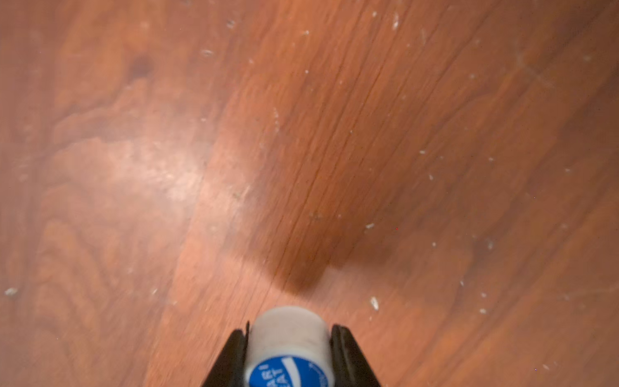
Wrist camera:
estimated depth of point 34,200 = 10.6 centimeters.
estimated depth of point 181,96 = 9.4 centimeters.
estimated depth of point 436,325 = 13.1 centimeters.
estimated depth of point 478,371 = 14.2 centimeters.
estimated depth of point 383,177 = 10.6 centimeters.
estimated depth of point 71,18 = 8.5 centimeters.
